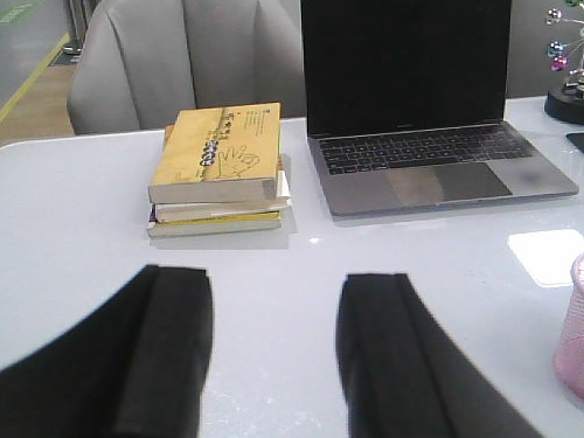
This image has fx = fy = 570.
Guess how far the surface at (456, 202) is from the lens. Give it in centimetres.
The depth is 68.6 centimetres.
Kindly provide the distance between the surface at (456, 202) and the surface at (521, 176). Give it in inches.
Best guess: 4.2 inches.
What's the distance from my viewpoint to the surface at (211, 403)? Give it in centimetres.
47.2 centimetres or so.
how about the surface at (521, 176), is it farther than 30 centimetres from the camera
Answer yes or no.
yes
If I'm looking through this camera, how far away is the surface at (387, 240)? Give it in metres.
0.643 metres, roughly.
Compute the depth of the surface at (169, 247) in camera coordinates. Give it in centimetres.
About 64.7 centimetres from the camera.
